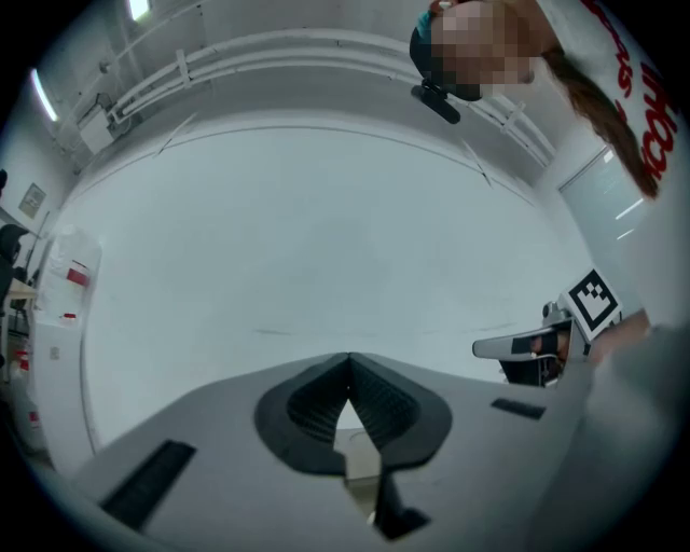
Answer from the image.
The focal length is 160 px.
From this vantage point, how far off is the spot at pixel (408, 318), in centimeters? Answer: 45.1 centimeters
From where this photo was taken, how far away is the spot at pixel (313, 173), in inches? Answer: 23.8 inches
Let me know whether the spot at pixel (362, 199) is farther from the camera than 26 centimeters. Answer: Yes
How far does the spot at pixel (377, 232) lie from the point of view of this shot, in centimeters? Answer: 54.1 centimeters
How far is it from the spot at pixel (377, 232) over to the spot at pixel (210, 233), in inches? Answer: 22.7 inches
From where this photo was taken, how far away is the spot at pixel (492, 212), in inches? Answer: 28.9 inches
